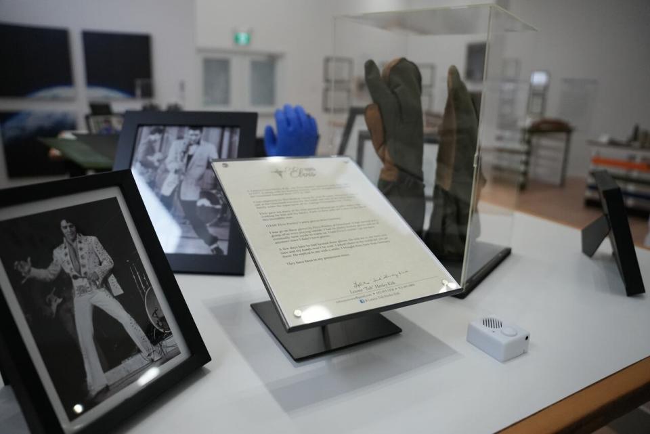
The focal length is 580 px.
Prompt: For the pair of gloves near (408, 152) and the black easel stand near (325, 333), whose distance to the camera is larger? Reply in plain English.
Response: Of the pair of gloves near (408, 152) and the black easel stand near (325, 333), the camera is farther from the pair of gloves.

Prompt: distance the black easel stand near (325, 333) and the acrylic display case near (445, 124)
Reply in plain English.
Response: The straight-line distance between the black easel stand near (325, 333) and the acrylic display case near (445, 124) is 0.370 m.

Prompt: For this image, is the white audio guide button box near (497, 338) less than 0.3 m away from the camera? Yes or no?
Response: no

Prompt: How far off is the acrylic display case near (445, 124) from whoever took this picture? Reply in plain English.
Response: The acrylic display case near (445, 124) appears at a camera distance of 0.856 m.

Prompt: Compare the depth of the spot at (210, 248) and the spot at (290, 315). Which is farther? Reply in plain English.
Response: Comparing the spot at (210, 248) with the spot at (290, 315), the object at greater depth is the spot at (210, 248).

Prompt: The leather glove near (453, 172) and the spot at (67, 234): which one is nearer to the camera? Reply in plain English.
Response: Of the leather glove near (453, 172) and the spot at (67, 234), the lower depth value goes to the spot at (67, 234).

